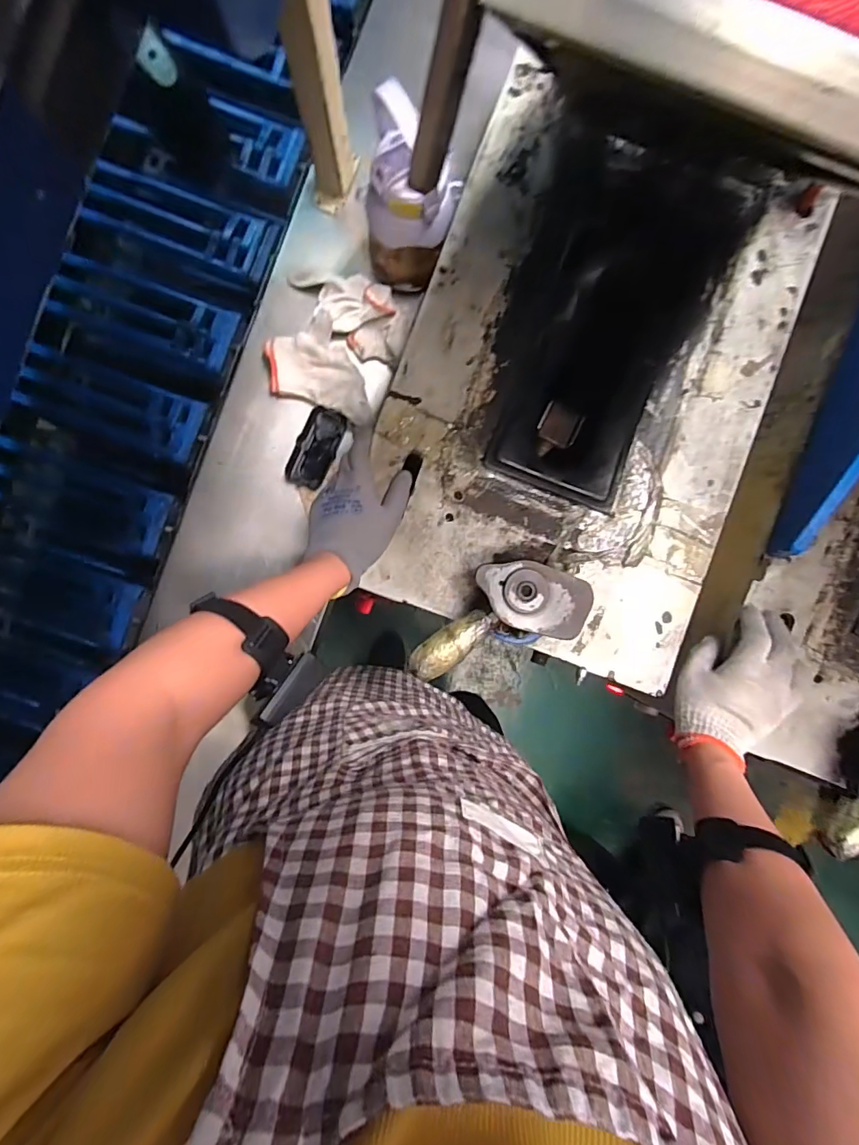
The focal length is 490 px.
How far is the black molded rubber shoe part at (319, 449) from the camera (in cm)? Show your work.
Opposite edges: (331, 410), (299, 488)
Real size ~ 11.7 cm
Size in pixels = sqrt((331 - 299)**2 + (488 - 410)**2) = 84 px
Distance = focal length * real size / size in pixels = 490 * 11.7 / 84 = 68.2 cm
